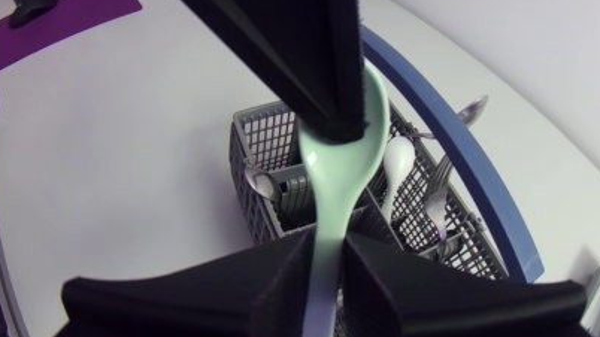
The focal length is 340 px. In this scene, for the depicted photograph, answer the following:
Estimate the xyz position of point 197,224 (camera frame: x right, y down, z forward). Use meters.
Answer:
(-0.106, 0.058, 0.338)

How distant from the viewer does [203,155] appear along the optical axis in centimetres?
38.8

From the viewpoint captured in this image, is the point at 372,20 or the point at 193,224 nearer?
the point at 193,224

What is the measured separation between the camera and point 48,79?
42.1 cm

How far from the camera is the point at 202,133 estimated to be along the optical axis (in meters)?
0.407

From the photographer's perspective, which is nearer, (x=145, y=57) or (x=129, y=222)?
(x=129, y=222)

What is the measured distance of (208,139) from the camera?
404mm

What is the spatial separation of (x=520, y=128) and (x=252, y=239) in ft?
1.678

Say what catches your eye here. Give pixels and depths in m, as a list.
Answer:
- green spoon (351, 166): 0.091 m
- white spoon (394, 163): 0.284 m

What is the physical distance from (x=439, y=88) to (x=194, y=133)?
0.412 m

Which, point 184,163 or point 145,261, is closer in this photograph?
point 145,261

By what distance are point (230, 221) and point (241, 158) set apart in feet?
0.335

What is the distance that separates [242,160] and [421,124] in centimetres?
32.0

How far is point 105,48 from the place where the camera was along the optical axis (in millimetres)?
480

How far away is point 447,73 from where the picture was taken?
1.907 ft

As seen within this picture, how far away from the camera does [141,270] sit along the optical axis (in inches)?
11.68

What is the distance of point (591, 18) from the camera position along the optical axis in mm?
405

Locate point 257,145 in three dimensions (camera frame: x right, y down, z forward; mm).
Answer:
(-40, -21, 315)
